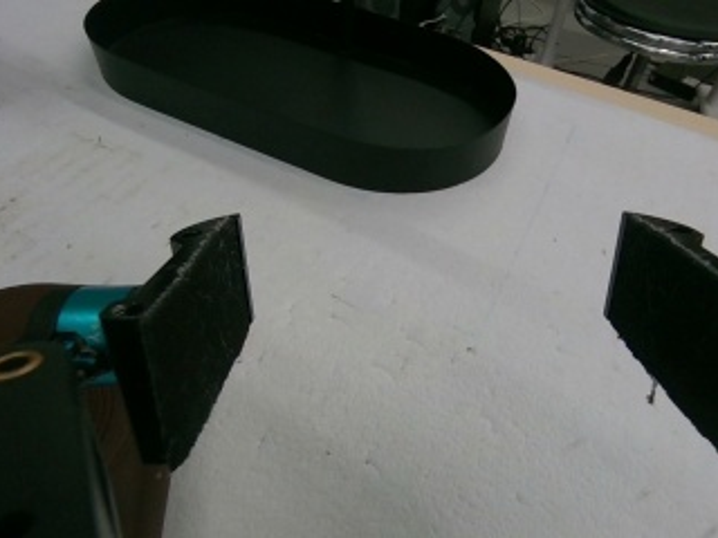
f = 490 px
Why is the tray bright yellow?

It isn't yellow; it's black.

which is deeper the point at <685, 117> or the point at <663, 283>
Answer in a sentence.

Depth comparison of the point at <685, 117> and the point at <663, 283>: the farther is the point at <685, 117>.

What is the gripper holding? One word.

Nothing

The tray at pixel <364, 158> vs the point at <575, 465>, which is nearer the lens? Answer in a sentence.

The tray at pixel <364, 158> and the point at <575, 465> differ in depth, and the closer of them is the point at <575, 465>.

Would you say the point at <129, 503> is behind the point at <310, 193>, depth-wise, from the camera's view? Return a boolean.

False

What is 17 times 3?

17 times 3 is 51.

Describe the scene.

Two dark gripper fingers are spread apart over a white, slightly marked work surface. Beyond them sits a shallow container with rounded ends. In the background are some cables and part of a round stool with a shiny rim.

